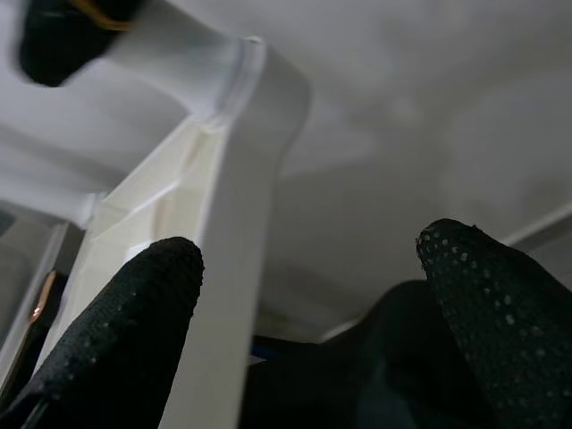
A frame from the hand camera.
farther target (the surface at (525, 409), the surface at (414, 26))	The surface at (414, 26)
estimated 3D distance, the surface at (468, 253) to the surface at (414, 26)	18 inches
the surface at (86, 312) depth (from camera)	3 inches
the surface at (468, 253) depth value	3 inches
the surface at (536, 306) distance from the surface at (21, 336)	20 inches
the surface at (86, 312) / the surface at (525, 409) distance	3 inches
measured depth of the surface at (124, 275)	3 inches
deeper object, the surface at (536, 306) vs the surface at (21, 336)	The surface at (21, 336)
